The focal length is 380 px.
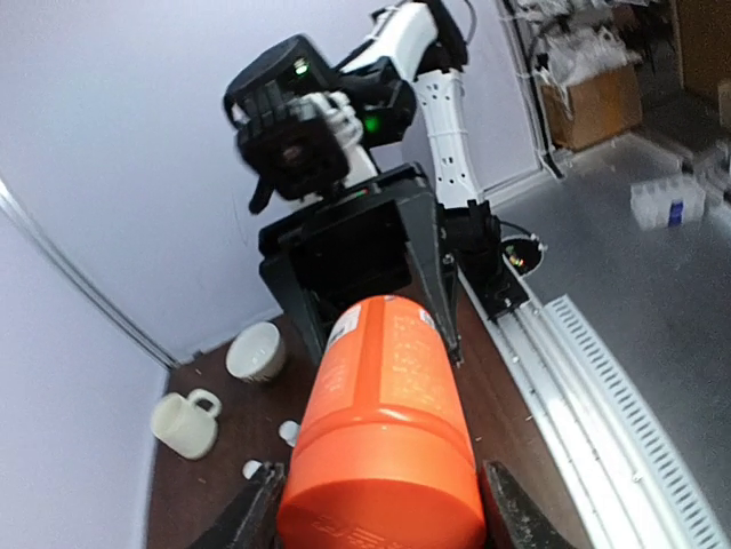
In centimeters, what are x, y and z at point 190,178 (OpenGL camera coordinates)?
(-34.8, 20.0, -64.7)

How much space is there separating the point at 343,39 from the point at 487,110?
29.9 centimetres

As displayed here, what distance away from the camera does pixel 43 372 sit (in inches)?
20.69

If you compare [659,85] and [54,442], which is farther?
[659,85]

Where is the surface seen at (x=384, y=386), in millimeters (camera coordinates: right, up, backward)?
(2, -27, -102)

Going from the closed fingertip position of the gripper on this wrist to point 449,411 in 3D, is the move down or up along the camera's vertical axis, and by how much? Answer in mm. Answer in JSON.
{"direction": "up", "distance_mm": 18}

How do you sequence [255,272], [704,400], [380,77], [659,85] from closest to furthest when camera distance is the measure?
[380,77] → [704,400] → [255,272] → [659,85]

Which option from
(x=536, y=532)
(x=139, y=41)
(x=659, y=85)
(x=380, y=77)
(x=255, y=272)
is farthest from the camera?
(x=659, y=85)

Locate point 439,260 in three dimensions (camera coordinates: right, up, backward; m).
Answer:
(0.029, 0.012, -0.172)

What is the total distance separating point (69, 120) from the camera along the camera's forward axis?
0.513 meters

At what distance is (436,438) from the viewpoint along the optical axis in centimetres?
8.8

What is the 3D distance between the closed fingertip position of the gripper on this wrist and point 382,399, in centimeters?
2.4

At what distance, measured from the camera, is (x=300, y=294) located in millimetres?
184

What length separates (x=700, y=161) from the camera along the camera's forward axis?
0.533 m

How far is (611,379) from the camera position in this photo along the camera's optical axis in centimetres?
40.8

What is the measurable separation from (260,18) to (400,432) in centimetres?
65.3

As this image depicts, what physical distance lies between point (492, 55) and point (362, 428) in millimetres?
717

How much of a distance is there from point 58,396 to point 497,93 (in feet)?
3.323

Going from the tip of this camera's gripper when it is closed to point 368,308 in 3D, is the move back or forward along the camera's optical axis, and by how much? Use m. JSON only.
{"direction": "forward", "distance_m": 0.058}

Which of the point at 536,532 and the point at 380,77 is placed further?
the point at 380,77

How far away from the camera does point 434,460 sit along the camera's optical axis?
0.263 feet

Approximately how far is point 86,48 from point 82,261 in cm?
45.6

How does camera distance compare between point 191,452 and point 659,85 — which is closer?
point 191,452

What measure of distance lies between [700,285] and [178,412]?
0.890 m

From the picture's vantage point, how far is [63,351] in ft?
1.945

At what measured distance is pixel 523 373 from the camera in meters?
0.478

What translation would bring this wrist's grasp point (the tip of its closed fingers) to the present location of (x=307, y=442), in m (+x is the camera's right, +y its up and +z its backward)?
(-0.018, 0.014, 0.002)
